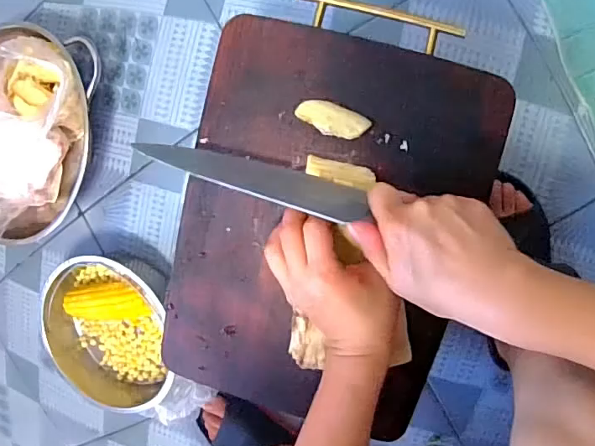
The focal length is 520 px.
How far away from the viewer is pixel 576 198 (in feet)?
1.75

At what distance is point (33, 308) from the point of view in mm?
749

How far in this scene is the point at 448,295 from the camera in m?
0.33

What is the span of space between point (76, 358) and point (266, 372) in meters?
0.40

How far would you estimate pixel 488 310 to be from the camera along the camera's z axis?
319mm

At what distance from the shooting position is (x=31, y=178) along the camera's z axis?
62.0 cm

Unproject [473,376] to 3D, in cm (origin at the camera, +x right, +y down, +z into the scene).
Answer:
(22.0, 19.3, 60.6)

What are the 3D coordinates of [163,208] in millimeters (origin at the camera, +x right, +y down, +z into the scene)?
(-174, -19, 657)

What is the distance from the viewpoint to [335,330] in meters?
0.40

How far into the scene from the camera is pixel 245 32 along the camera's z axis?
423mm

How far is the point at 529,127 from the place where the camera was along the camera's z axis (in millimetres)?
538

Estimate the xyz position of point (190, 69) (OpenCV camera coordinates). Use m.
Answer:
(-0.135, -0.190, 0.617)

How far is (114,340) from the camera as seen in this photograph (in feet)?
2.30
